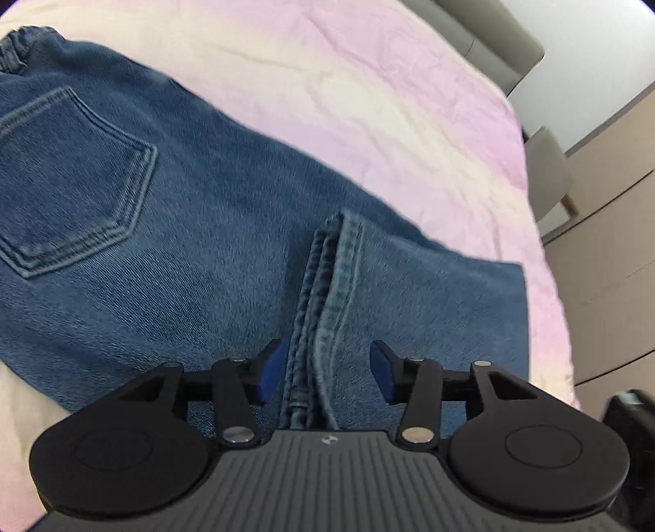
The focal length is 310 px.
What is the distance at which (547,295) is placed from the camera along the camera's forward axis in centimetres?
54.1

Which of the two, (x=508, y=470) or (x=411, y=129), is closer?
(x=508, y=470)

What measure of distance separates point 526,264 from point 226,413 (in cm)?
61.9

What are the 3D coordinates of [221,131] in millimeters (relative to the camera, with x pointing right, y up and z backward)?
(-93, 122, -233)

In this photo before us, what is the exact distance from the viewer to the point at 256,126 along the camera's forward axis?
0.266 metres

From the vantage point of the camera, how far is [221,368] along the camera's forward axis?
0.095m

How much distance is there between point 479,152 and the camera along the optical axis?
2.125 ft

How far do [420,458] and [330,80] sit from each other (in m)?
0.472

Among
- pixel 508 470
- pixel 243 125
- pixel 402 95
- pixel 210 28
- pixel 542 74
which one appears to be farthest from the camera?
pixel 542 74

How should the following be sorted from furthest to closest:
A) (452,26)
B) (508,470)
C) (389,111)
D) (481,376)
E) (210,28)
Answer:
1. (452,26)
2. (389,111)
3. (210,28)
4. (481,376)
5. (508,470)

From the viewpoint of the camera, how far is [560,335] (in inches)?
19.86

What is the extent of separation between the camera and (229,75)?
0.278 meters

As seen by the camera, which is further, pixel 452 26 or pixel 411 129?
pixel 452 26

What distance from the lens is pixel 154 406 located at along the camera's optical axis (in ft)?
0.208

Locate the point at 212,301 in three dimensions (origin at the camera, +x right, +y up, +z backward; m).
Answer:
(-0.066, -0.017, -0.164)

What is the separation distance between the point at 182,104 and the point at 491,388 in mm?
301

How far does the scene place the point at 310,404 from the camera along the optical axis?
15.1 cm

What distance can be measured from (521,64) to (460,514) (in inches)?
56.77

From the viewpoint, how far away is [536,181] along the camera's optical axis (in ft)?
3.286

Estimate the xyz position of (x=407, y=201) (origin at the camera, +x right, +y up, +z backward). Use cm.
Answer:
(9.7, 8.8, -35.8)

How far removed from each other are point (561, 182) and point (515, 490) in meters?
1.454

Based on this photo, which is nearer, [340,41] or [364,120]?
[364,120]

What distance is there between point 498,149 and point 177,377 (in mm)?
892
